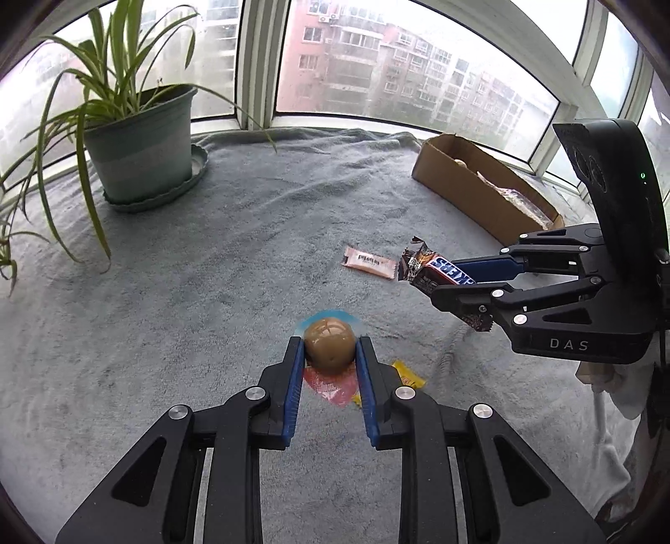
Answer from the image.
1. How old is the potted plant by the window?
The photo can't show how old the plant is.
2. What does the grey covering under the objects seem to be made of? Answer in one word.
Fabric
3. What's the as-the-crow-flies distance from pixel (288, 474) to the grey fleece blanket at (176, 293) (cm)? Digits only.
15.5
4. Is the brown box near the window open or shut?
The brown box is open at the top.
